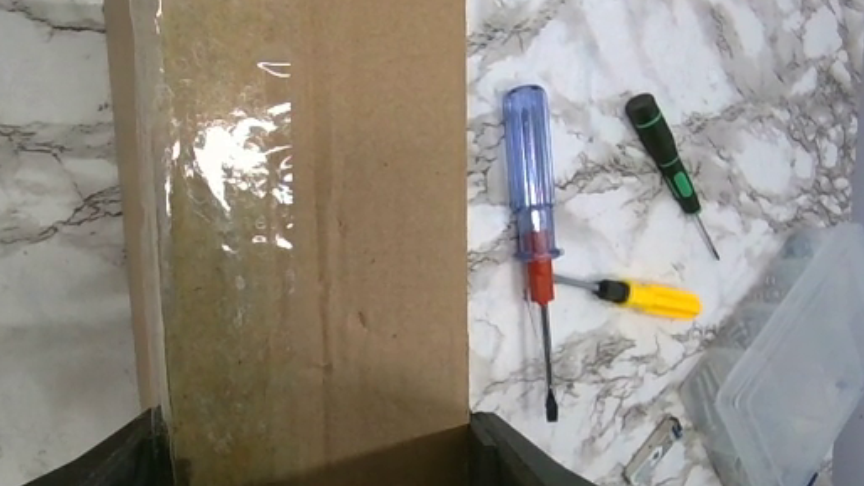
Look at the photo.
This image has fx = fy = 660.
the cardboard box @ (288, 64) approach depth from fingertips - 3cm
